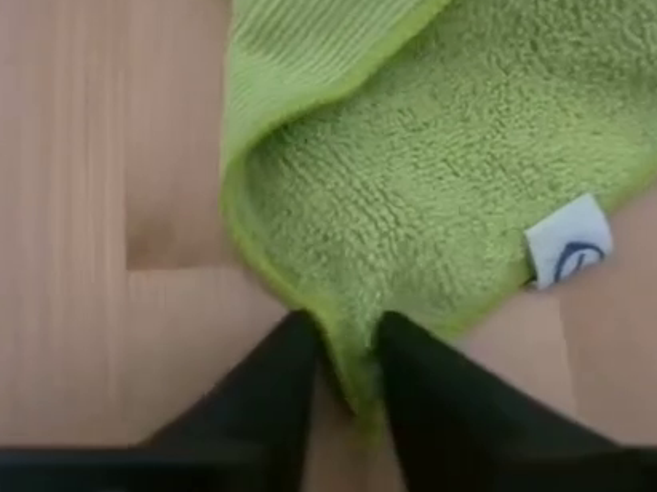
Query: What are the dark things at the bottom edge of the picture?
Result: They are the fingers of the gripper.
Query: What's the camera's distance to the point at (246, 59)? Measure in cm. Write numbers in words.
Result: Ten centimetres
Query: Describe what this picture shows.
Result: A dark two-fingered gripper is at the corner of a green cloth with a white tag, which lies partly folded on a light wooden surface.
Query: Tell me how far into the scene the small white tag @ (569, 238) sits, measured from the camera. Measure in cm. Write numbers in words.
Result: Eleven centimetres
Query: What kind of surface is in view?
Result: It is a light brown wooden surface, such as a tabletop or floor.
